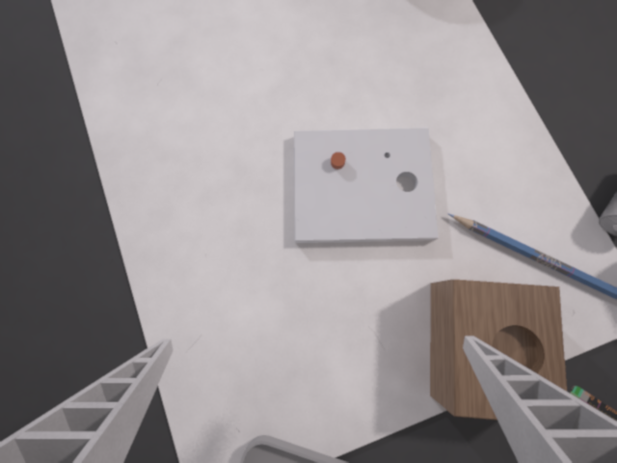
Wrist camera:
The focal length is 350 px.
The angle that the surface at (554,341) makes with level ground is 0 degrees.
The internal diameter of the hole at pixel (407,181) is 0.015 m.
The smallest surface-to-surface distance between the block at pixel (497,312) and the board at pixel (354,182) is 0.029 m.
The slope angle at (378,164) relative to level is 0 degrees.
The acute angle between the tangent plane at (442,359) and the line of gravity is 0 degrees.
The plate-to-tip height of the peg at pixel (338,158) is 0.007 m.
